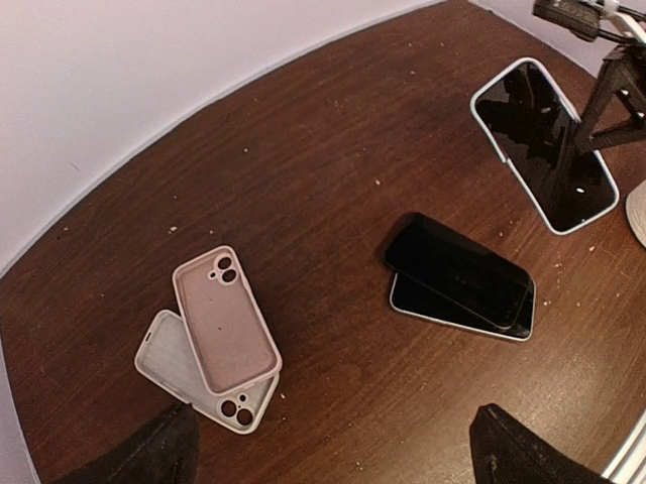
Q: What's the approach distance from the fingertips to the dark phone at (458,269)? Give it in centimeters.
A: Around 21.9 centimeters
Q: What's the approach distance from the fingertips to the case at (232,342)? Give it in centimeters.
A: Around 17.9 centimeters
Q: My fingers vs the case at (232,342): how far apart, left to right? Give it in centimeters.
A: Left 9.7 centimeters
Q: What left-right shift would put the TCP in line with the dark phone at (458,269)? Give it in centimeters.
A: Right 12.0 centimeters
